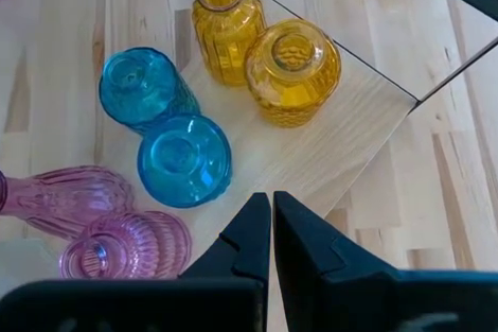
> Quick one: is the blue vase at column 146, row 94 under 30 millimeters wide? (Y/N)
N
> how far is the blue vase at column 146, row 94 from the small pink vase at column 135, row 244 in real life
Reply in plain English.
Straight-line distance, the small pink vase at column 135, row 244 to the blue vase at column 146, row 94: 105 millimeters.
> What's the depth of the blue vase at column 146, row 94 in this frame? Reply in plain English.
Along the camera's viewing axis, the blue vase at column 146, row 94 is 249 millimeters out.
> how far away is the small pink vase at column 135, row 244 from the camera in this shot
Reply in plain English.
The small pink vase at column 135, row 244 has a depth from the camera of 229 millimeters.
